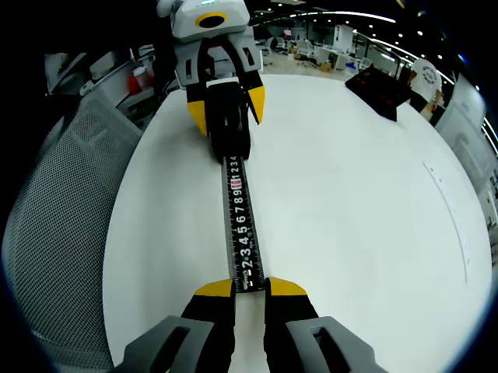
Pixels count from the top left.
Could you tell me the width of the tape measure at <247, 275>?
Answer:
about 2.5 centimetres
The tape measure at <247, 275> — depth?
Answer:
about 11.5 centimetres
